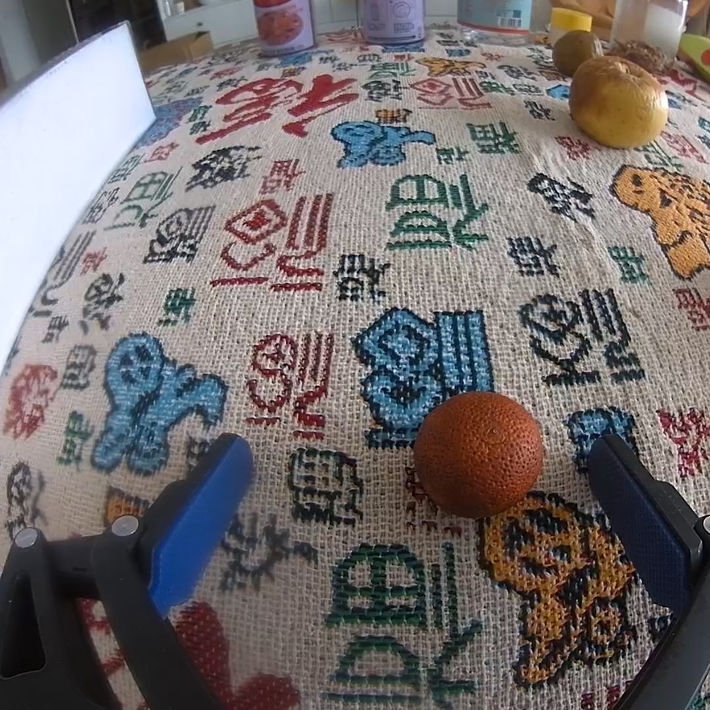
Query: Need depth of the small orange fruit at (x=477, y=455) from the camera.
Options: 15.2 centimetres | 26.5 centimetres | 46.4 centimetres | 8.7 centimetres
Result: 8.7 centimetres
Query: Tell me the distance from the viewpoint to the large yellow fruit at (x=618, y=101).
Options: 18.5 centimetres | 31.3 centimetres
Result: 18.5 centimetres
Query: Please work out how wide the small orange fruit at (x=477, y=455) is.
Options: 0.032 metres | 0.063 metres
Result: 0.032 metres
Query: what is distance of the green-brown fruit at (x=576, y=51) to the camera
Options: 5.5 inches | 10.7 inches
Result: 10.7 inches
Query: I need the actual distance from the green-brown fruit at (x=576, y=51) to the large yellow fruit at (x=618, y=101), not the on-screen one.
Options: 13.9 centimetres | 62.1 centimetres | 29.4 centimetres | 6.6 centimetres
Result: 13.9 centimetres
